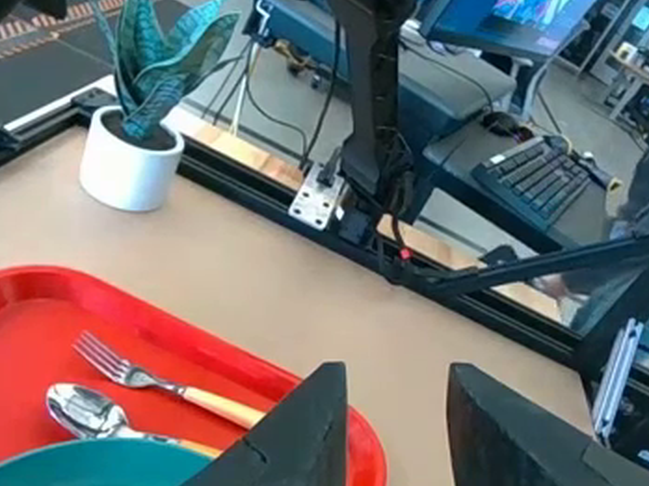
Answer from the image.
The spoon at [84, 410] lies ahead of the gripper tips, along the gripper axis, by 30 centimeters.
To reach the spoon at [84, 410], the hand has to go left.
In tool coordinates, the vertical delta from the gripper's pointing axis to the spoon at [84, 410] is 19 centimeters down.
